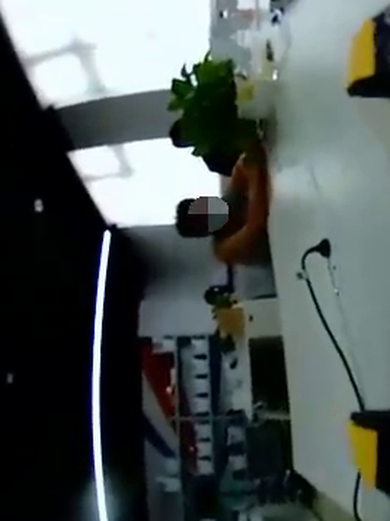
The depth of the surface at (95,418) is 323cm.
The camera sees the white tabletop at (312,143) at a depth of 60cm.
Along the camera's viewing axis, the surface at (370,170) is 36cm out.
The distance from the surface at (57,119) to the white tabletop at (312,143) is 297cm.
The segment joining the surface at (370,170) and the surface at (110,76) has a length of 270cm.
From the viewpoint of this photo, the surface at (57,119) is 271cm away.
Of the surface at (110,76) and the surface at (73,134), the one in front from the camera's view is the surface at (110,76).
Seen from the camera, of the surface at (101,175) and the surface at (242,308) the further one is the surface at (101,175).
